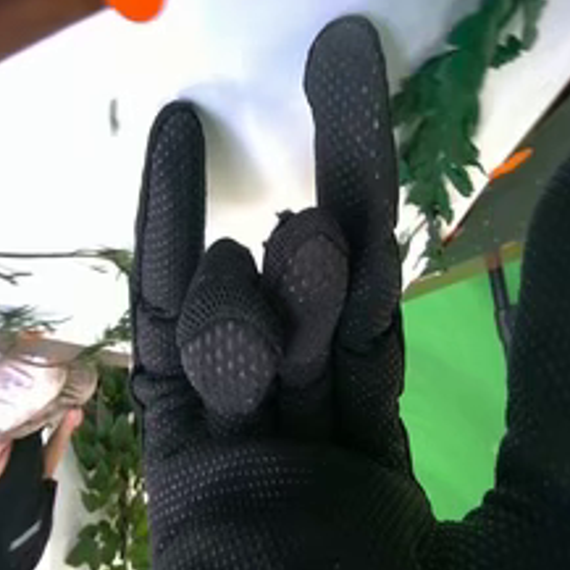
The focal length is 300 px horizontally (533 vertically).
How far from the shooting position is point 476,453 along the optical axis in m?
1.176

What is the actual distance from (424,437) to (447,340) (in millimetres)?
252

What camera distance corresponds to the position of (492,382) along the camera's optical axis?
46.99 inches

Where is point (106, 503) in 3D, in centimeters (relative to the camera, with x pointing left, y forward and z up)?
(153.2, 253.4, -105.1)

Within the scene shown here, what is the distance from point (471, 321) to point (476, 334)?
36mm

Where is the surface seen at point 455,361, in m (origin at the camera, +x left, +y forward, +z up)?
(-0.712, 1.229, -0.179)

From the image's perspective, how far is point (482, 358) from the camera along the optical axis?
1212 millimetres

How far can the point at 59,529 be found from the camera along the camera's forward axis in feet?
7.760

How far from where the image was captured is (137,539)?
2626mm

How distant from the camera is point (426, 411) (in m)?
1.226

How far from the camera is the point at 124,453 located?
8.223ft

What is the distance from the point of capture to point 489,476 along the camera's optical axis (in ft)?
3.798

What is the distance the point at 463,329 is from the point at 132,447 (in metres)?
2.505

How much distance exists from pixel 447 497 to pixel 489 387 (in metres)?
0.305

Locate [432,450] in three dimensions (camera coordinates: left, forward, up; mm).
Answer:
(-600, 1205, -380)

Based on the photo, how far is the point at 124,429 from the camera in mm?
2515
